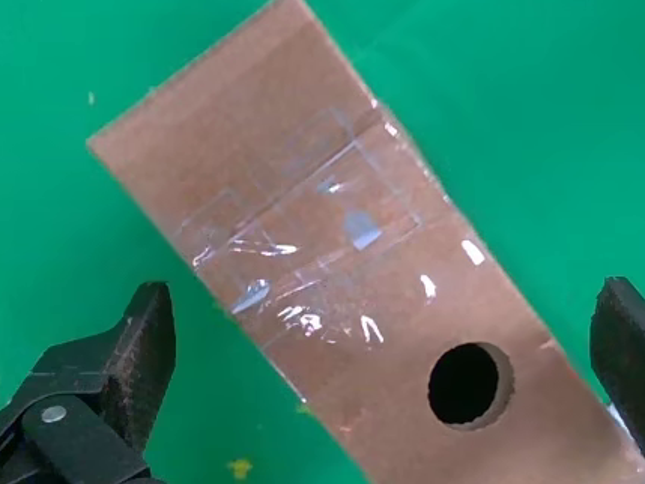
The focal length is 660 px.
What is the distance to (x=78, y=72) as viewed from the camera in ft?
1.131

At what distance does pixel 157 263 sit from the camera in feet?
1.197

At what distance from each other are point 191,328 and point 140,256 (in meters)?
0.050

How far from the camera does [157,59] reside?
13.75 inches

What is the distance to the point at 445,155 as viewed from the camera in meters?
0.376

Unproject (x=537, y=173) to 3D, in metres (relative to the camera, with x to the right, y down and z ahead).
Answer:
(0.127, -0.040, 0.386)

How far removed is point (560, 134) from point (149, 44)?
9.31 inches

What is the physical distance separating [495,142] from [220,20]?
0.167m

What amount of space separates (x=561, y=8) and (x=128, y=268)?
284mm

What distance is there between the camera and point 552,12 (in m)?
0.372

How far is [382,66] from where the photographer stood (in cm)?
36.3

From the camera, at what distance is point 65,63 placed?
34.3 cm

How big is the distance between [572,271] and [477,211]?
0.074 meters

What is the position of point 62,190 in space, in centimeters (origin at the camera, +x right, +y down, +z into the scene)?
(-13.8, -2.7, 35.2)

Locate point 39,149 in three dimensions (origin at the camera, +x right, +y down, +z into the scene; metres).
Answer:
(-0.148, -0.048, 0.347)

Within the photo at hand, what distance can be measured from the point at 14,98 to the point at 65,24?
0.046 meters

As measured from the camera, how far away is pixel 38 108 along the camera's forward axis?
0.344 meters

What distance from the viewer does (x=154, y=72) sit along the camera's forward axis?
350 mm
